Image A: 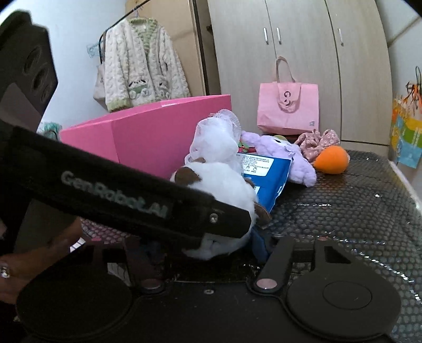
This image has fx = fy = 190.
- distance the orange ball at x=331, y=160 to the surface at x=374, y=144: 99 centimeters
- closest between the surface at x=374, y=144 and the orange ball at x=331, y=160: the orange ball at x=331, y=160
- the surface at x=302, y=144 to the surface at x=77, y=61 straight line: 168 centimeters
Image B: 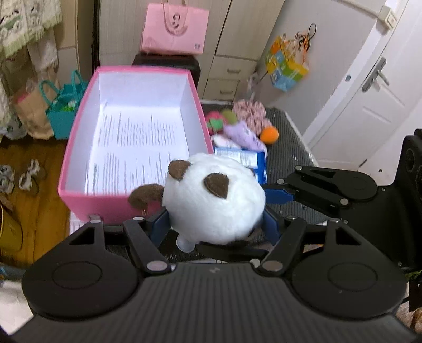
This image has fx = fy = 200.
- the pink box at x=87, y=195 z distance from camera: 18 centimeters
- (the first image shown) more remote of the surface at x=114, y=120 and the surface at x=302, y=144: the surface at x=302, y=144
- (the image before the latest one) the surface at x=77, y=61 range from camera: 107 centimeters
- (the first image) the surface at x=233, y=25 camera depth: 86 centimeters
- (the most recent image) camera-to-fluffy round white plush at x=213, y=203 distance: 12 centimeters
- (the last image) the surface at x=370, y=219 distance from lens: 11 centimeters
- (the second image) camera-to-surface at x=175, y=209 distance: 12 centimeters
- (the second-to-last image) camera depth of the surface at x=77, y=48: 102 centimeters
